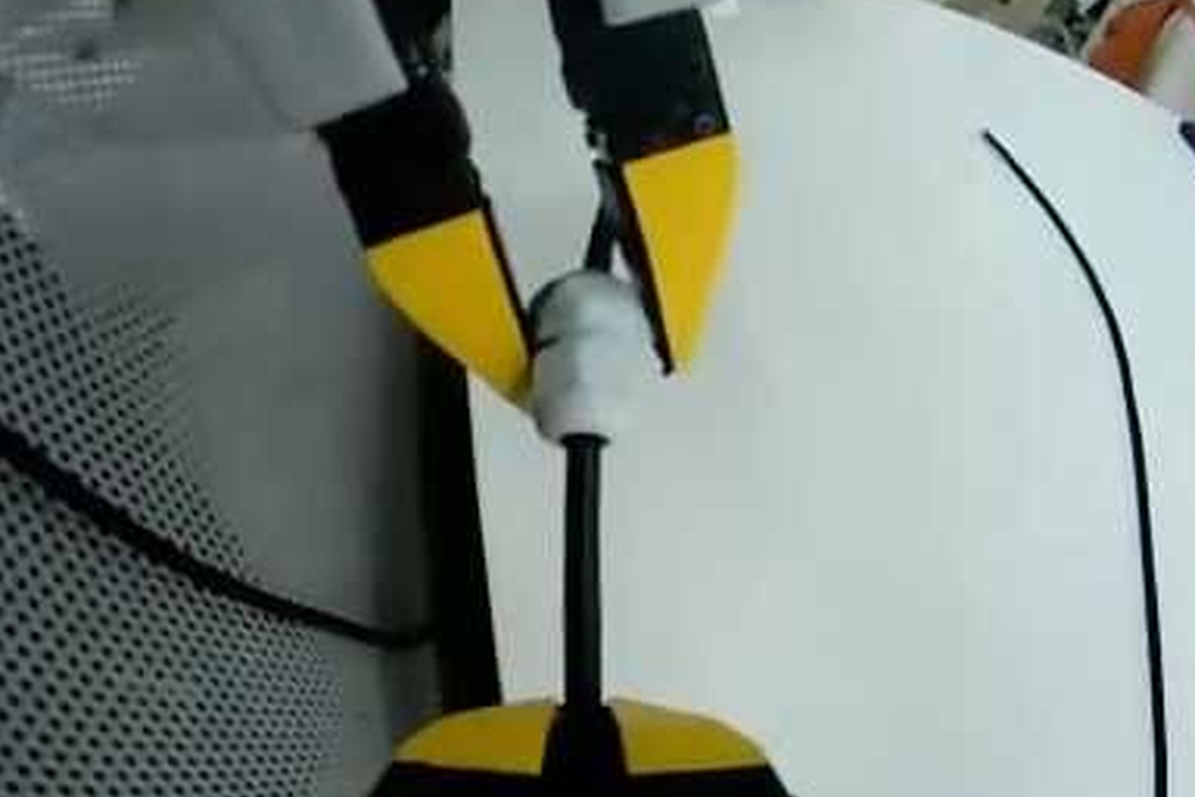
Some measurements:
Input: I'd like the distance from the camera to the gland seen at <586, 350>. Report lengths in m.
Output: ~0.110 metres
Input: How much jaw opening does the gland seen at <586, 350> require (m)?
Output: ~0.022 metres
